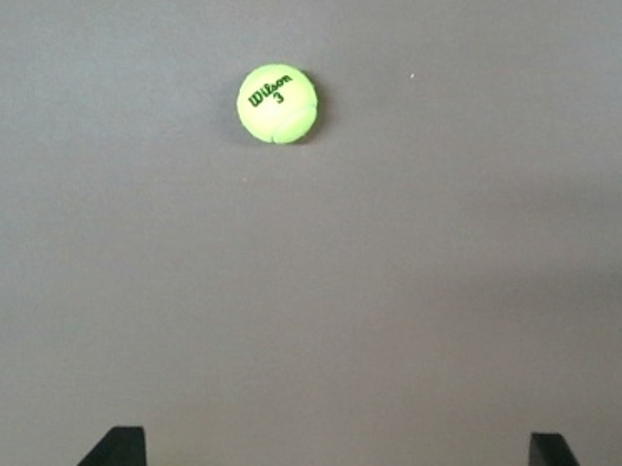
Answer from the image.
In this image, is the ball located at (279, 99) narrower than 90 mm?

yes

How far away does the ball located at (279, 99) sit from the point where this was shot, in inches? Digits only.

21.3

